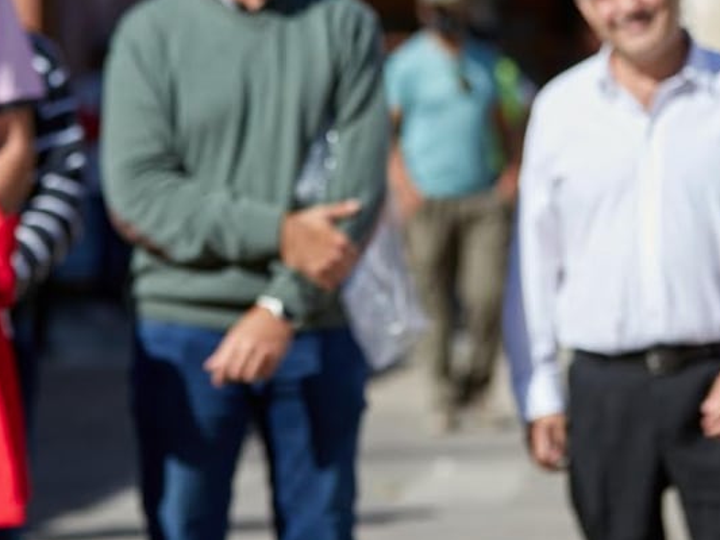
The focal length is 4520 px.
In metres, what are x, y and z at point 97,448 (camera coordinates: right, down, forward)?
(-1.23, 0.84, 21.27)

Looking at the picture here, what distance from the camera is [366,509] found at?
18.2 m

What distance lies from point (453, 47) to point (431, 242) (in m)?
1.19

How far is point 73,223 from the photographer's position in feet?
33.7

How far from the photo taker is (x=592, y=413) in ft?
32.2

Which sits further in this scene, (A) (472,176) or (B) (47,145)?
(A) (472,176)

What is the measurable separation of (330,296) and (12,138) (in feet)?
2.50

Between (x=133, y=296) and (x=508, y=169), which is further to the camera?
(x=508, y=169)

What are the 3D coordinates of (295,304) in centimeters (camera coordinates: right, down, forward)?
(-14, 7, 959)

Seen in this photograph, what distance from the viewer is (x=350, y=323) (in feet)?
32.6

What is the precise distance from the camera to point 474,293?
2282cm

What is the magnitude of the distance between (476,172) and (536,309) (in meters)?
12.7

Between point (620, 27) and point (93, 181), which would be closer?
point (620, 27)

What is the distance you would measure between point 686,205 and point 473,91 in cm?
1347

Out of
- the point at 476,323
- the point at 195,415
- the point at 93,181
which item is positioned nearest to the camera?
the point at 195,415

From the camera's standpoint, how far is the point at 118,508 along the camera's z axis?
18131mm

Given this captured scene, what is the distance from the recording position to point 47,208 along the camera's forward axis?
33.2 ft

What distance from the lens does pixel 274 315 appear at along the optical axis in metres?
9.57

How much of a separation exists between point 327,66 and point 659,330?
0.94 meters

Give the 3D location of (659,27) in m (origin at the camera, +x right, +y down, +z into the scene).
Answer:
(0.66, -0.53, 9.87)

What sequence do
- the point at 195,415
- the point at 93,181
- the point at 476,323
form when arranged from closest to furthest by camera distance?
the point at 195,415, the point at 476,323, the point at 93,181

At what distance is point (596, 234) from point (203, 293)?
34.3 inches

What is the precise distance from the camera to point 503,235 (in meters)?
22.9
